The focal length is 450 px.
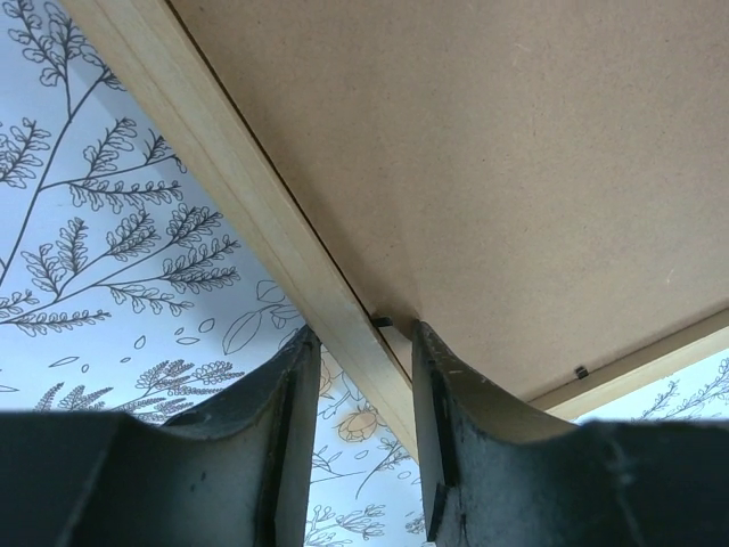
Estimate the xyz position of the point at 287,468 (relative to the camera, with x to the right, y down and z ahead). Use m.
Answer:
(-0.017, 0.038, 0.088)

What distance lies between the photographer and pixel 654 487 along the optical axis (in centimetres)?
3.1

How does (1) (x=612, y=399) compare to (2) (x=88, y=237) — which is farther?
(1) (x=612, y=399)

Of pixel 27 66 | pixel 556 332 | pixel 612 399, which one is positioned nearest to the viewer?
pixel 27 66

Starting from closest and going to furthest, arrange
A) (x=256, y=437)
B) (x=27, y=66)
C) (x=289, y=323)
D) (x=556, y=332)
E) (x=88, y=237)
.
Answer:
(x=256, y=437) < (x=27, y=66) < (x=88, y=237) < (x=289, y=323) < (x=556, y=332)

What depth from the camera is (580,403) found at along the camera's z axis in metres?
0.190

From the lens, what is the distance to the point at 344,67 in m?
0.105

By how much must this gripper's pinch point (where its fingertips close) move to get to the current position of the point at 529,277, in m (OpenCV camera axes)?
(0.055, -0.019, 0.002)

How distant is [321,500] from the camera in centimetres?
21.1

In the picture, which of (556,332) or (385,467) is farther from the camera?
(385,467)

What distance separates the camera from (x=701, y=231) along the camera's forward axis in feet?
0.505

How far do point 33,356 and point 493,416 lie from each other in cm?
13.9

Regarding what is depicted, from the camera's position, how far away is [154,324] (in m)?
0.138

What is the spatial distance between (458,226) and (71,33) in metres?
0.105

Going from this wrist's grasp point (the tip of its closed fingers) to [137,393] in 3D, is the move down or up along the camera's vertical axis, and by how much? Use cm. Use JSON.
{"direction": "down", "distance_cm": 2.1}

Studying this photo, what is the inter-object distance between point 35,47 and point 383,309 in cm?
11.0

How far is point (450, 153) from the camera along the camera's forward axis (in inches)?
4.77

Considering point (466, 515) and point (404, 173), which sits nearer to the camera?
point (466, 515)

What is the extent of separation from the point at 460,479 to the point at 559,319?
0.365 feet

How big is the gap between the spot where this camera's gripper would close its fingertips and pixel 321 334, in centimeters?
1.6

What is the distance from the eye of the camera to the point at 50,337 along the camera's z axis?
0.133 meters

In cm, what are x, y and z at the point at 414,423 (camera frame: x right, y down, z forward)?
(1.7, 5.9, 17.7)

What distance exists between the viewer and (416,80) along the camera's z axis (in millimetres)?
109

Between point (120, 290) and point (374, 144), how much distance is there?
8.4 cm

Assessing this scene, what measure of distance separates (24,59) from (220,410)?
0.086m

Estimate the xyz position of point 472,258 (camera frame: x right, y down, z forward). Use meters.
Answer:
(0.032, -0.005, 0.142)

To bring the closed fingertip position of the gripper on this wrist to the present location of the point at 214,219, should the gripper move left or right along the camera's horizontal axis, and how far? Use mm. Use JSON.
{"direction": "left", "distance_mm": 41}
